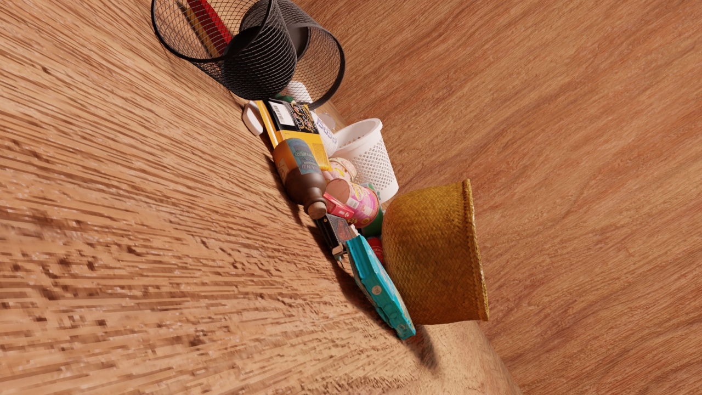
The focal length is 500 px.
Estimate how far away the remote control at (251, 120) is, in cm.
93.1
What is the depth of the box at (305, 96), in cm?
137.6
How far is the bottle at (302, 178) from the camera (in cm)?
84.1
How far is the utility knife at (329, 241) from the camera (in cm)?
87.7
